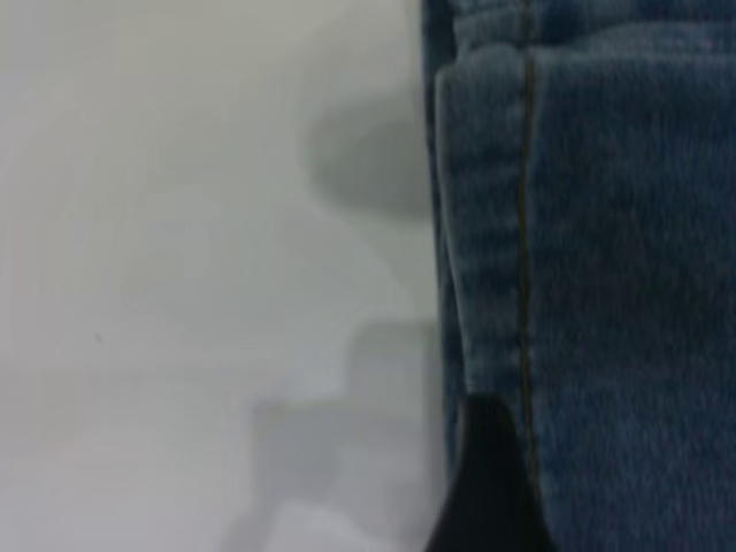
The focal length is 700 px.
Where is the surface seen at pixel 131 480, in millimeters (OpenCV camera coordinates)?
(-56, 45, 162)

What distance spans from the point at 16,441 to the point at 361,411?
0.083 m

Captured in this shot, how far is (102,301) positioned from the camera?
16.5 cm

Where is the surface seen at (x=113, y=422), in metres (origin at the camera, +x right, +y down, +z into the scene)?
(-0.061, 0.032, 0.163)

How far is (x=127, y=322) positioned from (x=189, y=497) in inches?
1.67

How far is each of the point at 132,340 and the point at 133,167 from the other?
4.0 cm

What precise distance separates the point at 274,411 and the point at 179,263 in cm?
4.0

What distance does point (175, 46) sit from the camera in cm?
16.5

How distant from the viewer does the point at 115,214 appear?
16.6 centimetres

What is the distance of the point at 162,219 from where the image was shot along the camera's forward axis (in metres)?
0.163

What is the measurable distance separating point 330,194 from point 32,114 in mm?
76

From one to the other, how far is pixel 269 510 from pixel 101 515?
4.0 cm

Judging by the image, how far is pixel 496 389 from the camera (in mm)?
144

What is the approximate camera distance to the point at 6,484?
16.7cm

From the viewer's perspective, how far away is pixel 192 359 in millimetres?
161

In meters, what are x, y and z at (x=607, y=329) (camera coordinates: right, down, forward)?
(0.046, 0.009, 0.142)

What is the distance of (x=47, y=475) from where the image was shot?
16.6cm

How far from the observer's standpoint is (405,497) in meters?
0.151
